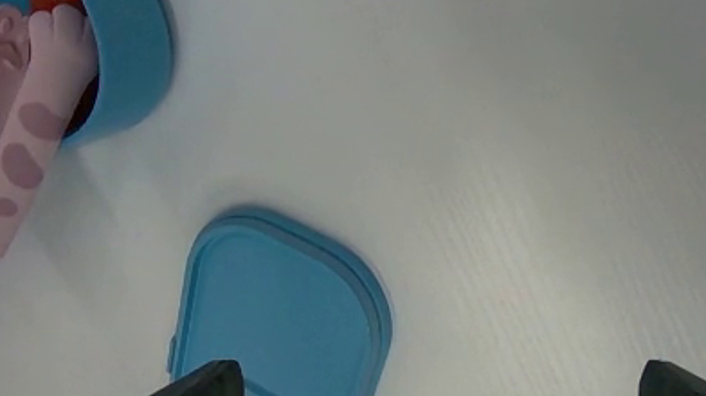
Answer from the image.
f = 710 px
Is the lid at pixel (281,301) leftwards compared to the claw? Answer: Yep
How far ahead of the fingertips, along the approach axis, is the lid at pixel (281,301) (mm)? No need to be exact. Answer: ~111 mm
